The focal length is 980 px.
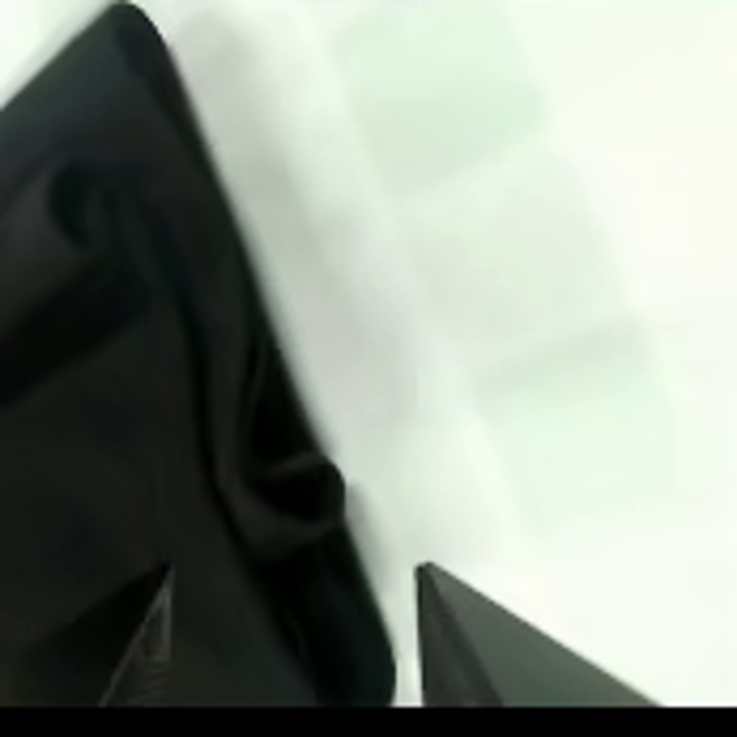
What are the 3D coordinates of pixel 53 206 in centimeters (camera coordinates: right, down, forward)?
(-8.4, -4.4, 25.7)

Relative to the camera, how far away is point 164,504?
0.265 meters

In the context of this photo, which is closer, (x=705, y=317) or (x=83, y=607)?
(x=705, y=317)

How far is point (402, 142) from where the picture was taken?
0.223 meters

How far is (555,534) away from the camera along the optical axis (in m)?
0.220

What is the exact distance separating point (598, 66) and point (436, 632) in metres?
0.113

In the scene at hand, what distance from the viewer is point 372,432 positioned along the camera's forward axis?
0.241m

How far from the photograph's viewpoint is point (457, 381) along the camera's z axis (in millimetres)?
226

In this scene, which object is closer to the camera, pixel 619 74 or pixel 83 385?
pixel 619 74

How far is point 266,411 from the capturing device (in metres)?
0.251

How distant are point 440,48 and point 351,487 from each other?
107 mm

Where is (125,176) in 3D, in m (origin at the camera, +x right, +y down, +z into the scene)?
(-0.063, -0.050, 0.250)

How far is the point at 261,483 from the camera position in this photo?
250 millimetres

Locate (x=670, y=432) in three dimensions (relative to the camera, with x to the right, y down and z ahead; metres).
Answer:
(0.061, 0.013, 0.203)

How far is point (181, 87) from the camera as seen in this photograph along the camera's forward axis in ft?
0.806

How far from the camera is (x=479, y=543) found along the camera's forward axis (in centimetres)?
23.1

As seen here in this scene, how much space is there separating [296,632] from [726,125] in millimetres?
158

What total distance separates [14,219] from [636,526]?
0.181 metres

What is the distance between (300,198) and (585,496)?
97mm

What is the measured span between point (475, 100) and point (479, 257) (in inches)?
1.31
